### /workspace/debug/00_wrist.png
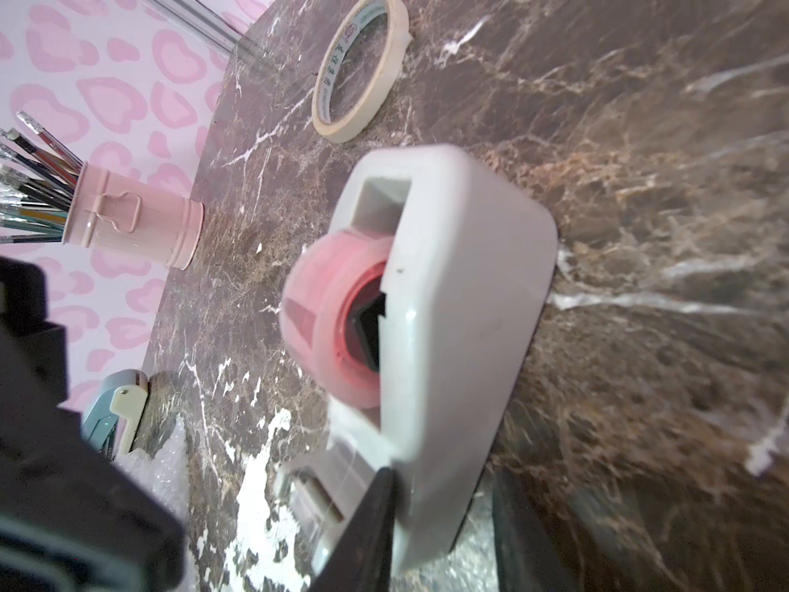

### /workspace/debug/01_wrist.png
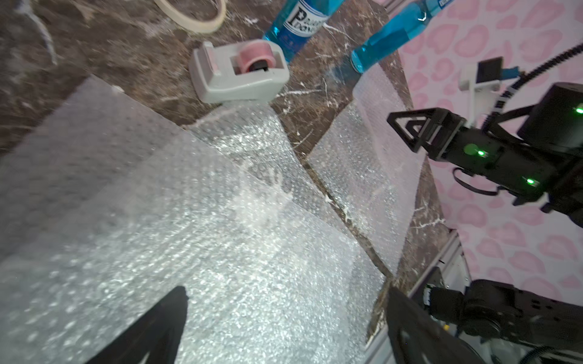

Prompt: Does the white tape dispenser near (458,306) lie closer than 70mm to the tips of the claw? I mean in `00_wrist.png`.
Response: yes

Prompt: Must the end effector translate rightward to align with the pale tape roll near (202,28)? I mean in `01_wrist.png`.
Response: no

